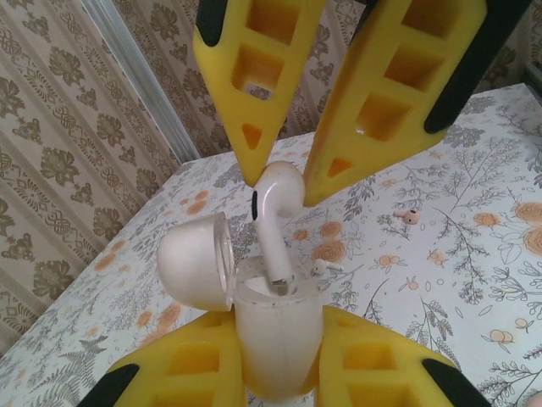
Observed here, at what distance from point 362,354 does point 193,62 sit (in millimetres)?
753

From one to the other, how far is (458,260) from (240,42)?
303 mm

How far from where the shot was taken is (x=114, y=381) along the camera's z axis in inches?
2.27

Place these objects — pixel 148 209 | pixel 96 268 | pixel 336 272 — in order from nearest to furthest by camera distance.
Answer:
1. pixel 336 272
2. pixel 96 268
3. pixel 148 209

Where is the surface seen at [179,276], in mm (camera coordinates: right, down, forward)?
(-20, 16, 71)

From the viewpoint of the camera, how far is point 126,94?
2.414 feet

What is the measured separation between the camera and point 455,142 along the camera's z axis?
0.453 meters

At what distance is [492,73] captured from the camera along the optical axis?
0.569 metres

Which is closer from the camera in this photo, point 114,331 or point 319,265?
point 319,265

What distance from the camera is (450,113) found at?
0.241ft

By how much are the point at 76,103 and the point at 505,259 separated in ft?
2.347

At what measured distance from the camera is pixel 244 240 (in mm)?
460

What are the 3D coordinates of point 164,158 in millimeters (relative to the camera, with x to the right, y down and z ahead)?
(-270, -111, 816)

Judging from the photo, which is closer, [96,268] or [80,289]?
[80,289]

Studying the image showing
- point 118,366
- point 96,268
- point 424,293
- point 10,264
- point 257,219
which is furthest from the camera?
point 96,268

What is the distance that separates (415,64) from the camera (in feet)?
0.243

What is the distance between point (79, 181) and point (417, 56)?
66.9cm

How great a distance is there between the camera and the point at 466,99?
72mm

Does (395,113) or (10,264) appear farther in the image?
(10,264)

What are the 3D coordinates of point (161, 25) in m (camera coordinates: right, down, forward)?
(-0.236, -0.373, 0.685)

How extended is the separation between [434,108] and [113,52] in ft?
2.667

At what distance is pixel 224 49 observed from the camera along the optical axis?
72 mm
